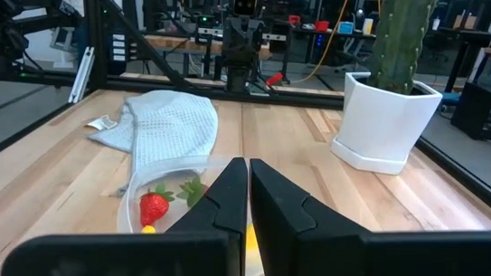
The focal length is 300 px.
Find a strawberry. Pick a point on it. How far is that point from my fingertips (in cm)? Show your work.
Where the fingertips would meet: at (254, 169), depth ~ 10.9 cm
Strawberry: at (154, 201), depth ~ 31.5 cm
Ahead = object depth - fingertip depth = 31.5 - 10.9 = 20.6 cm
Right of the fingertips ~ -8.8 cm
Down from the fingertips ~ 7.0 cm
Total distance = sqrt(ahead**2 + right**2 + down**2) = sqrt(20.6**2 + (-8.8)**2 + 7.0**2) = 23.5 cm
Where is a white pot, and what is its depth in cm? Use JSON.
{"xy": [387, 116], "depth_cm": 41.9}
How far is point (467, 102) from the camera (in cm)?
284.7
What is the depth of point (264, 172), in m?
0.092
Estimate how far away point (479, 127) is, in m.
2.681
